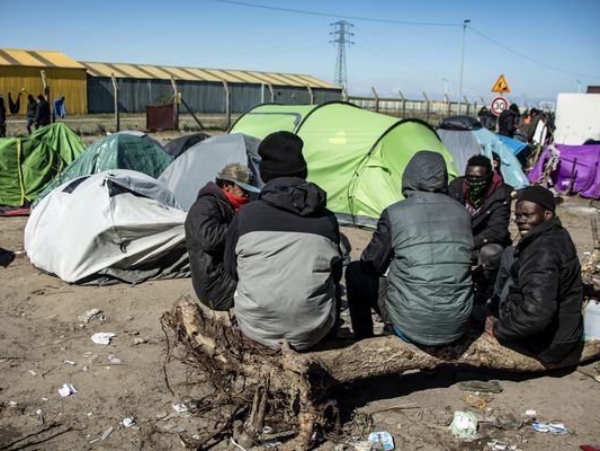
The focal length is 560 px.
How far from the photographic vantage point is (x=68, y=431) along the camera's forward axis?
345cm

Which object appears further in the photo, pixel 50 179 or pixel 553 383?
pixel 50 179

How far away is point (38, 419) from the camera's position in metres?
3.54

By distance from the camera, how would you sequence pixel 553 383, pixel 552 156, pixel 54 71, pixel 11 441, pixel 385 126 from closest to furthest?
1. pixel 11 441
2. pixel 553 383
3. pixel 385 126
4. pixel 552 156
5. pixel 54 71

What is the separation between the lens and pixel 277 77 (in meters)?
43.8

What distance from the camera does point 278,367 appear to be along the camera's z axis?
330 cm

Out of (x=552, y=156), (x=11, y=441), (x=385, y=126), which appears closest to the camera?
(x=11, y=441)

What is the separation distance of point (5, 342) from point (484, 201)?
15.2 ft

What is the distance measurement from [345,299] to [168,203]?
8.02 ft

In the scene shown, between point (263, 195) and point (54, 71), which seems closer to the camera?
point (263, 195)

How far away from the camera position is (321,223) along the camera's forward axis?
129 inches

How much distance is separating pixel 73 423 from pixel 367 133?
6.53 metres

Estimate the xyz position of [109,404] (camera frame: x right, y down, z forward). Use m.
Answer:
(-1.28, 1.20, 3.76)

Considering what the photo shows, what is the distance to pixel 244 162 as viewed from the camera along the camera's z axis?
7.51 m

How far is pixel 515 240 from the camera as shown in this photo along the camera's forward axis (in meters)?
7.61

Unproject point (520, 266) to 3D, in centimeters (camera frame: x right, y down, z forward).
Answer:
(147, 27, 372)

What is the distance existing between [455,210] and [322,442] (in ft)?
5.42

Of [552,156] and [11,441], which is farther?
[552,156]

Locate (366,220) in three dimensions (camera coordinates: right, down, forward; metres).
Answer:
(1.04, -0.08, 8.70)

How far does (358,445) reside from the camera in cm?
335

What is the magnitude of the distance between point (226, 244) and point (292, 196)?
567 mm

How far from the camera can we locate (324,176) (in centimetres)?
901

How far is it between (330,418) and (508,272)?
1.77 metres
